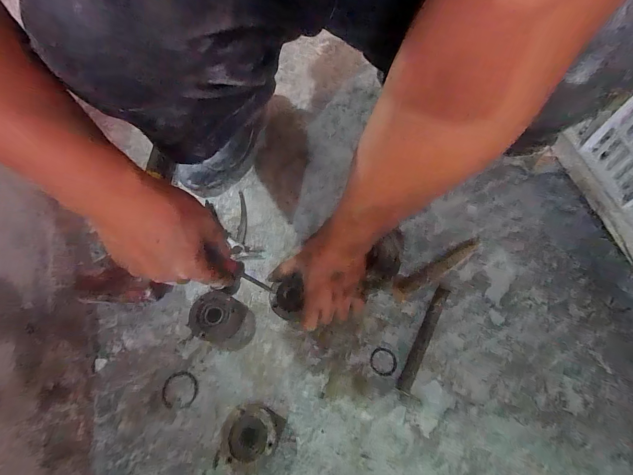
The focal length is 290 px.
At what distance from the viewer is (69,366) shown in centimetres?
38.8

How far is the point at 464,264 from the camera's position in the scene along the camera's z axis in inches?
17.45

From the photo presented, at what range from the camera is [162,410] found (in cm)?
38.6

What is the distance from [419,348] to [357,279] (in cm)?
13.0

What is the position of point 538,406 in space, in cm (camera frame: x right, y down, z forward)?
(27.5, 20.8, 36.6)

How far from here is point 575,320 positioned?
39.7 centimetres

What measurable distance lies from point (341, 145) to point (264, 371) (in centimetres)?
39.8

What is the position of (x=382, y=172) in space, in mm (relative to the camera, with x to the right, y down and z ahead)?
(55, -54, 242)

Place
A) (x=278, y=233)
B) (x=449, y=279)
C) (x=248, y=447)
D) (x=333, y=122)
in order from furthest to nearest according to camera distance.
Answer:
1. (x=333, y=122)
2. (x=278, y=233)
3. (x=449, y=279)
4. (x=248, y=447)

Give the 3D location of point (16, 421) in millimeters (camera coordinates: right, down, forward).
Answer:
(-326, 200, 321)

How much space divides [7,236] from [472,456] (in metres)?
0.660

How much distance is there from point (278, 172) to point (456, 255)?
1.080ft

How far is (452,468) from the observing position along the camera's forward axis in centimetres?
34.6

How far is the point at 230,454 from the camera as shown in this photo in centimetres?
34.0

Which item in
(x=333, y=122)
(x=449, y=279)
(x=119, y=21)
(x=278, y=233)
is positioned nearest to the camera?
(x=119, y=21)

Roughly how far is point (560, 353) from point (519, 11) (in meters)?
0.426

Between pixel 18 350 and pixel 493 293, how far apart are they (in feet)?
2.036

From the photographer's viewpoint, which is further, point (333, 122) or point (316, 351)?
point (333, 122)

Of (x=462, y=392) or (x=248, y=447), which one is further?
(x=462, y=392)

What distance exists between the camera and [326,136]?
55.8 centimetres

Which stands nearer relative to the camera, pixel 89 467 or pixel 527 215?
pixel 89 467

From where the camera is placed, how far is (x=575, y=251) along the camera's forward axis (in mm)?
425

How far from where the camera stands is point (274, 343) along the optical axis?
418mm
